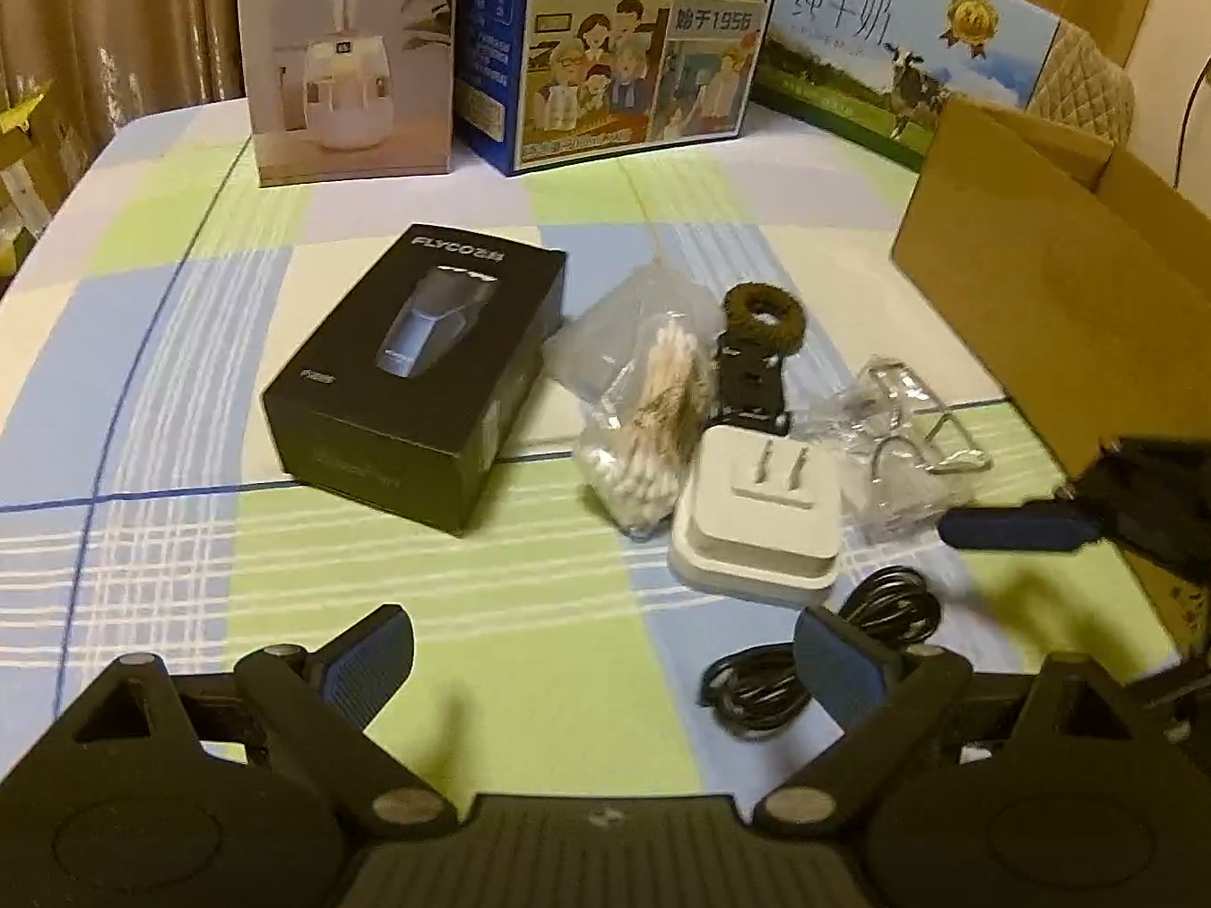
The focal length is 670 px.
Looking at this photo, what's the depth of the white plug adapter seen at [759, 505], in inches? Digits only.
9.1
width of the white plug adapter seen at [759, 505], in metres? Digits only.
0.060
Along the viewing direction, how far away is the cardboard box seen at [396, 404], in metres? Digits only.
0.218
